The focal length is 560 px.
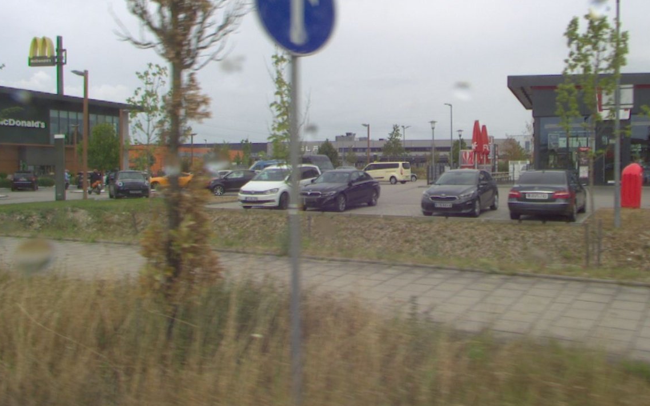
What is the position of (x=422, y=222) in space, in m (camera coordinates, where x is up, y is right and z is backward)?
(-0.56, 2.93, -16.54)

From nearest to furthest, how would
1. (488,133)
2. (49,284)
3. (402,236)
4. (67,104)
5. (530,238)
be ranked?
(49,284)
(530,238)
(402,236)
(488,133)
(67,104)

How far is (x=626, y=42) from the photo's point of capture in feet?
32.6

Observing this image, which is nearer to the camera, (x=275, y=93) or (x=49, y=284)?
(x=49, y=284)

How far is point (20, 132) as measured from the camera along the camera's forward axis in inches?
2376

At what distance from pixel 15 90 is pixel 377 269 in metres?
59.8

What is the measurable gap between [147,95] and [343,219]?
7.00m

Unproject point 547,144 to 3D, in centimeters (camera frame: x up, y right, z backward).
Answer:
(341, 1361, -3325)

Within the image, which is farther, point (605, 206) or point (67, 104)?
point (67, 104)

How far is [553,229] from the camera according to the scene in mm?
14544

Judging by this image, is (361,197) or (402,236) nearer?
(402,236)

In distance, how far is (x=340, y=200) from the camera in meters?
19.9

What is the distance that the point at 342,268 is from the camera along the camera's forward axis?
323 inches

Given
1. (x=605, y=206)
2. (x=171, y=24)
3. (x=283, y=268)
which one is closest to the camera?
(x=171, y=24)

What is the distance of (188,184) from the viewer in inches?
172

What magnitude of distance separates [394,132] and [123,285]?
59588 mm

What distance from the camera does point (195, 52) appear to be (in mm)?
4316

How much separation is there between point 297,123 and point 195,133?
33.1 feet

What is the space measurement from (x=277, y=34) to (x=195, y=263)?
6.06 ft

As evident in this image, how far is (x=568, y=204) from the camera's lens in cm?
1480

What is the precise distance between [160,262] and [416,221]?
1335 centimetres

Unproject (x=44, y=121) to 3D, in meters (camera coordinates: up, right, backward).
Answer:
(8.49, -29.98, -62.49)

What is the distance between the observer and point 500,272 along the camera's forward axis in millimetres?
7352
